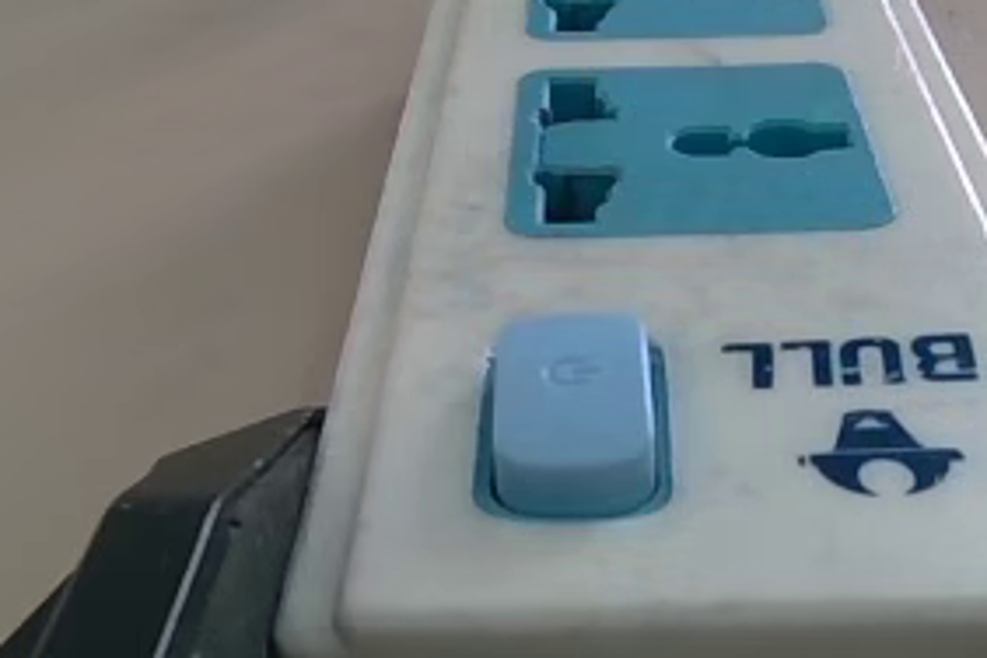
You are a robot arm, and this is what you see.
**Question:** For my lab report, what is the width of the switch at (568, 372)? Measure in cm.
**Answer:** 1.0 centimeters

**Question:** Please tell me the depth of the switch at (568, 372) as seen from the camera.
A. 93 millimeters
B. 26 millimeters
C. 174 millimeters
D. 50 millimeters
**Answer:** A. 93 millimeters

